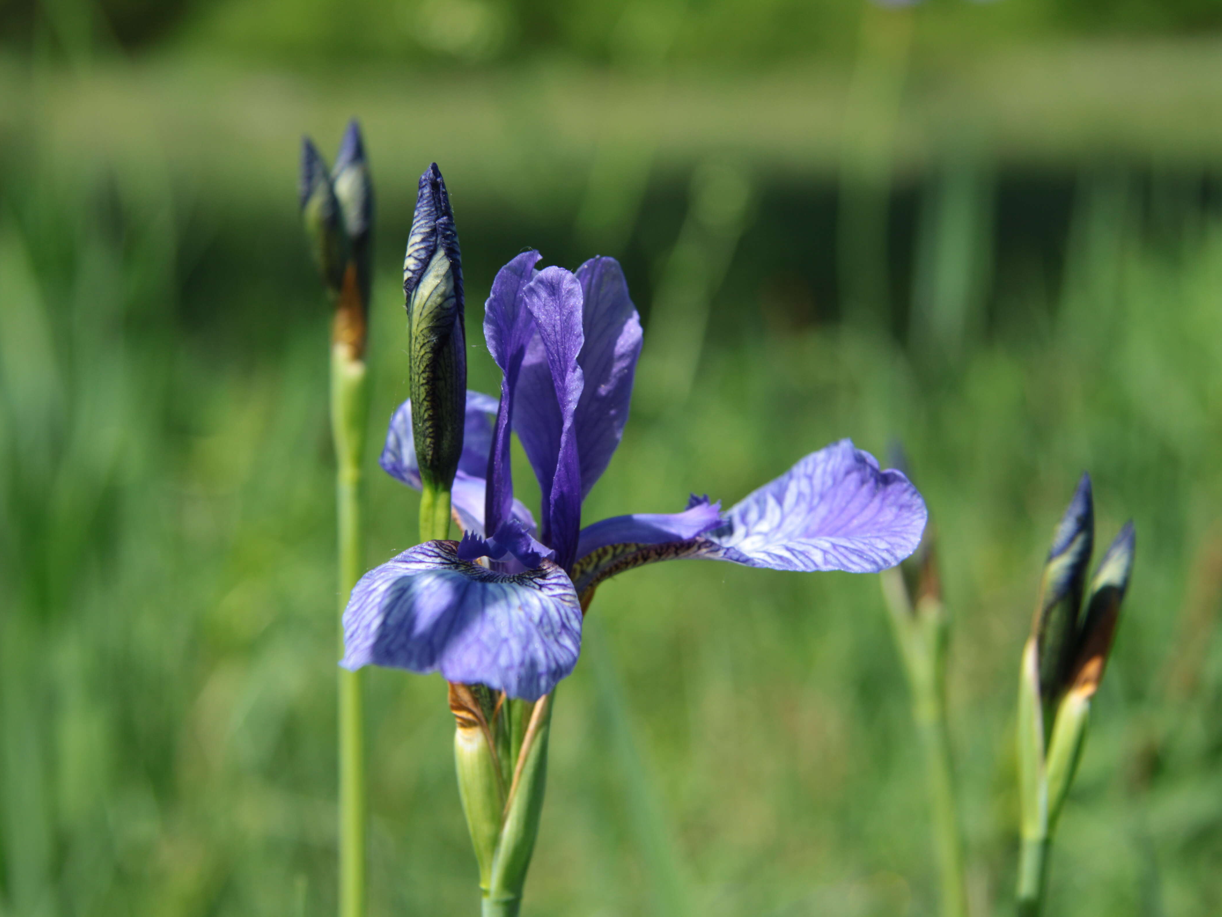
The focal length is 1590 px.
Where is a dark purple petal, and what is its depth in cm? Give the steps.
Position in the image: (554, 404)
Opposite edges: (551, 267), (565, 567)
Apparent size = sqrt((565 - 551)^2 + (567 - 267)^2) = 300 px
Physical size: about 3.7 cm
Distance = focal length * physical size / apparent size = 1590 * 3.7 / 300 = 19.6 cm
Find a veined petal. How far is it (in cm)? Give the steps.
Position in the image: (777, 525)
Opposite edges: (579, 556), (923, 503)
Apparent size = sqrt((923 - 579)^2 + (556 - 503)^2) = 348 px
Physical size: about 4.3 cm
Distance = focal length * physical size / apparent size = 1590 * 4.3 / 348 = 19.6 cm
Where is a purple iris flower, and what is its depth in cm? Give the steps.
Position in the image: (568, 458)
Opposite edges: (362, 578), (902, 474)
Apparent size = sqrt((902 - 362)^2 + (578 - 474)^2) = 550 px
Physical size: about 6.7 cm
Distance = focal length * physical size / apparent size = 1590 * 6.7 / 550 = 19.4 cm
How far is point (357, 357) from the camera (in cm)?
24.2
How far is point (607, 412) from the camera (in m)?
0.21
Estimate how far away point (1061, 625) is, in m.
0.22
